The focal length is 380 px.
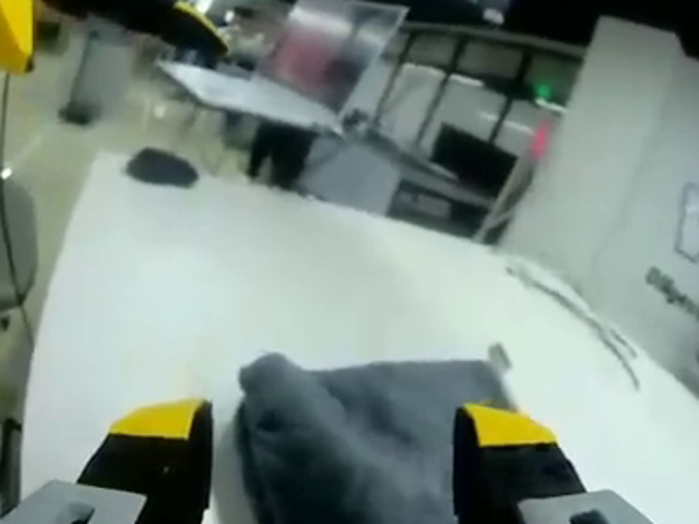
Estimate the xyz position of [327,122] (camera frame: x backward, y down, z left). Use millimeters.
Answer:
(-600, -228, 34)

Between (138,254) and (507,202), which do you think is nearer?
(138,254)

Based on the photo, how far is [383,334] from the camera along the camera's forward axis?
1.222 ft

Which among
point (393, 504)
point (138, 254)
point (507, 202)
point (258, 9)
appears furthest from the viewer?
point (258, 9)

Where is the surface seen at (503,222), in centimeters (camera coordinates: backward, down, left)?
(-311.4, -32.2, -132.8)

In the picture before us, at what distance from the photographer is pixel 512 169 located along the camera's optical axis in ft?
9.847

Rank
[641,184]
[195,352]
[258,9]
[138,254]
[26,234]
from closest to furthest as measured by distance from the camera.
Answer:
[195,352] → [138,254] → [26,234] → [641,184] → [258,9]

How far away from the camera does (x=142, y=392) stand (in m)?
0.186

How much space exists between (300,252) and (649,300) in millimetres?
2969

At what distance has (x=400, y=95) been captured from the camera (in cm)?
504.2

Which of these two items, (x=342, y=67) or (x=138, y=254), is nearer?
(x=138, y=254)

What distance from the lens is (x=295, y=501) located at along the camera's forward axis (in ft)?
0.434

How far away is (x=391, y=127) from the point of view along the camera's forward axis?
511.9 centimetres

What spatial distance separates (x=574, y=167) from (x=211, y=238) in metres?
3.048

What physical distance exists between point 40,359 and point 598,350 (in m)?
0.844

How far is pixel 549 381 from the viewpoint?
17.18 inches

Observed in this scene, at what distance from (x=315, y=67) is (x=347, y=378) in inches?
25.05

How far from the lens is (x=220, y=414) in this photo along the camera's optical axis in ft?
0.667

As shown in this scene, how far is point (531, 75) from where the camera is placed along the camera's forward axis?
362.1cm

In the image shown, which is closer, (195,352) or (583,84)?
(195,352)

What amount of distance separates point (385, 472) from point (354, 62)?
2.038 feet

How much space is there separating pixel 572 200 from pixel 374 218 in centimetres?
258.6

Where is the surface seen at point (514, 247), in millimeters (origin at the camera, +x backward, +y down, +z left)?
(-3024, -101, -1385)
